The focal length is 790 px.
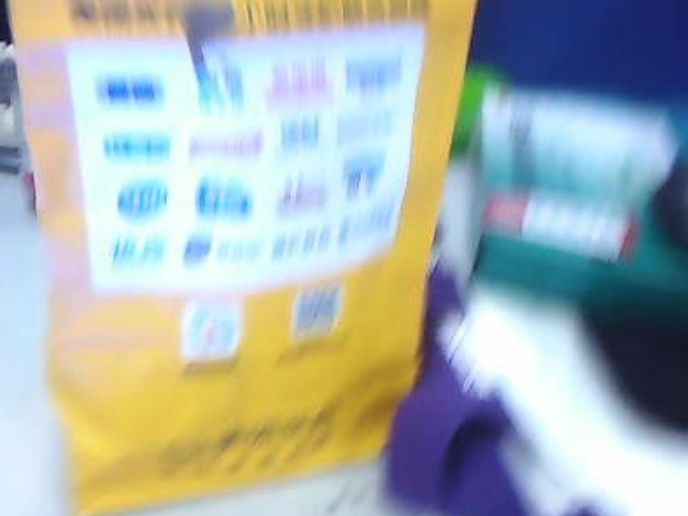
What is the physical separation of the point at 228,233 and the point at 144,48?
6.7 centimetres

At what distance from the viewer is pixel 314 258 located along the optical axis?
0.282m

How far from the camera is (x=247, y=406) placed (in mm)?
308

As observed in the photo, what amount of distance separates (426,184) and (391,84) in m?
0.047

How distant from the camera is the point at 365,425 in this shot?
351mm

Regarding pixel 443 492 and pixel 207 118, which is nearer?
pixel 207 118

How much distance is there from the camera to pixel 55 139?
23.4cm

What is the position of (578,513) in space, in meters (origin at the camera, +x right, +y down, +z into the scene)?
(0.083, 0.091, 0.294)

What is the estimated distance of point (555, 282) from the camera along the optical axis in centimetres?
37.8

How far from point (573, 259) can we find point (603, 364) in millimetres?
49

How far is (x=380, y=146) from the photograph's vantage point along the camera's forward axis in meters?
0.275

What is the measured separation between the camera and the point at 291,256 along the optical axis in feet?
0.907

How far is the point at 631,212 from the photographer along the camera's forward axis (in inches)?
15.36

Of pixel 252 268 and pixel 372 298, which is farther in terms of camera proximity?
pixel 372 298

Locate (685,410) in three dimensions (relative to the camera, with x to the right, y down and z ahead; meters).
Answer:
(0.142, 0.063, 0.343)

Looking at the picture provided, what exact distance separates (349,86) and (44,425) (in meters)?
0.222

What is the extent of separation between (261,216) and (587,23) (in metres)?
0.488

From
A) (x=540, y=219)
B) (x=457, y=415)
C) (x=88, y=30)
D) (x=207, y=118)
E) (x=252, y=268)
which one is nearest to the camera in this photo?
(x=88, y=30)

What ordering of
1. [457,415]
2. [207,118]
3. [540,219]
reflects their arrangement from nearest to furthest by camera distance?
1. [207,118]
2. [457,415]
3. [540,219]

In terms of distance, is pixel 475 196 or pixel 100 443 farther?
pixel 475 196

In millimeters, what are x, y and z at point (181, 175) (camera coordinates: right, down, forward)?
(-51, -26, 248)

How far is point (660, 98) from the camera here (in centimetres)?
68.0

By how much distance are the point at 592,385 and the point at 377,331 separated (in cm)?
11.2
